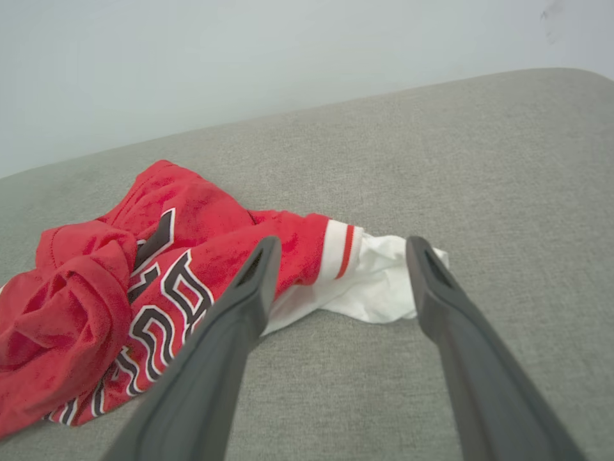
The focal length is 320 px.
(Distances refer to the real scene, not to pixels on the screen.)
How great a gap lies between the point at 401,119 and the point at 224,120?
433mm

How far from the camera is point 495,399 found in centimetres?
5.7

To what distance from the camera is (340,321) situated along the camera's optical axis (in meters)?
0.20

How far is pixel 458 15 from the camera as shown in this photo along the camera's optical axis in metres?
0.48

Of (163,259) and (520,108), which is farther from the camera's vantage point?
(520,108)

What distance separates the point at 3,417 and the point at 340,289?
220mm

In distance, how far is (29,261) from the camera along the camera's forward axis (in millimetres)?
330

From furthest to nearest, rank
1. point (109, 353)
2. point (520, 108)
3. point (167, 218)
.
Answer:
point (520, 108) > point (167, 218) > point (109, 353)

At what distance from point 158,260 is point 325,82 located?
483 millimetres

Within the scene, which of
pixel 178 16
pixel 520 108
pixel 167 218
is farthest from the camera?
pixel 178 16

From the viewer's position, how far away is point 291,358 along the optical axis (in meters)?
0.19

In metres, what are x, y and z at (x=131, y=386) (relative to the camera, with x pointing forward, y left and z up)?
(0.198, 0.106, -0.094)

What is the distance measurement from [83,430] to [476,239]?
0.937ft

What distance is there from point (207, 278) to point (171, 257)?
0.04m

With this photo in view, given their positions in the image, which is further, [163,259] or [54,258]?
[54,258]

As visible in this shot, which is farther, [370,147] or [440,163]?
[370,147]

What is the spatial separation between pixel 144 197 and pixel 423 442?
26.7cm

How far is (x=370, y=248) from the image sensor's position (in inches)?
6.20

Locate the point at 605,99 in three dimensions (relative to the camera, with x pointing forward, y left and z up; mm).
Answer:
(290, -316, 139)

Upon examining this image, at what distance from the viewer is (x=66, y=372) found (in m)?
0.18

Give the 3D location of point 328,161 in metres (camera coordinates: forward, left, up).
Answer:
(0.310, -0.021, 0.069)

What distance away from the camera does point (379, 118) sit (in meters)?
0.35

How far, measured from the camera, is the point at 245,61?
1.868 ft
